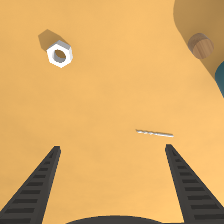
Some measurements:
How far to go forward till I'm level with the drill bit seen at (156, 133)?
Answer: The remaining forward travel before the fingers are even with the drill bit seen at (156, 133) is 0.128 m.
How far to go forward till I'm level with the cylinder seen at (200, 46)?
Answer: The remaining forward travel before the fingers are even with the cylinder seen at (200, 46) is 0.104 m.
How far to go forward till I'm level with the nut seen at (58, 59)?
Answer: The remaining forward travel before the fingers are even with the nut seen at (58, 59) is 0.123 m.
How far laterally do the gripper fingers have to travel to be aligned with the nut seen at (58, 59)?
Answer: The lateral offset of the nut seen at (58, 59) from the gripper fingertips is 0.068 m to the left.
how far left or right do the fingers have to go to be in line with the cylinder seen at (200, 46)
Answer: Measured left/right from the fingertips, the cylinder seen at (200, 46) sits 0.097 m to the right.
